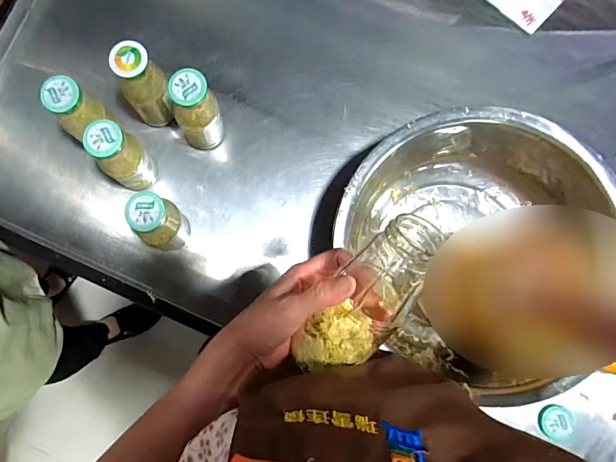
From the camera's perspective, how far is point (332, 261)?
0.378m

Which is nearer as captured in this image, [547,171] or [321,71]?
[547,171]

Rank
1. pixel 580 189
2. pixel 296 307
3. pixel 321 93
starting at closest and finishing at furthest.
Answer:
1. pixel 296 307
2. pixel 580 189
3. pixel 321 93

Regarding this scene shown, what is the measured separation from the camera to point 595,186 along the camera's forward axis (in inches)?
24.34

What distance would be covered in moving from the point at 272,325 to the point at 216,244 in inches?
14.86

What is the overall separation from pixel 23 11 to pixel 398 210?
711 mm

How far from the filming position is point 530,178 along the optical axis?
2.201ft

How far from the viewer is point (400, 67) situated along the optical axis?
0.735 metres

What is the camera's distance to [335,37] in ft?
2.386

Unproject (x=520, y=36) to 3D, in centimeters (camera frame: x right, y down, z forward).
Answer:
(34.3, -32.1, 73.8)

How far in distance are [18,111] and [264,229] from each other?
1.509 feet

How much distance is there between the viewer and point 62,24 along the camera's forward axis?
2.194 ft

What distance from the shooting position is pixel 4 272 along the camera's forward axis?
2.292 ft

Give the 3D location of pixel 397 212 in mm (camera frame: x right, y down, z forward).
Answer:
(140, -30, 701)

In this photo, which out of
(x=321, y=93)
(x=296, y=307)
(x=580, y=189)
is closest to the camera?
(x=296, y=307)

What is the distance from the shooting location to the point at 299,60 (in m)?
0.722

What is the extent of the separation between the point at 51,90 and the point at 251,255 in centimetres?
36.6

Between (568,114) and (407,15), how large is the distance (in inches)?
12.68

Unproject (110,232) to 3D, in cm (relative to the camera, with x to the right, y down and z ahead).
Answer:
(-32.7, 0.3, 65.1)

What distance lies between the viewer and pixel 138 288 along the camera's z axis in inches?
24.10

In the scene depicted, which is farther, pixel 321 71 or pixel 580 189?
pixel 321 71

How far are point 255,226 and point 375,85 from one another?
0.314 meters

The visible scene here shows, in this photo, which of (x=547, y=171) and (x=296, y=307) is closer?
(x=296, y=307)
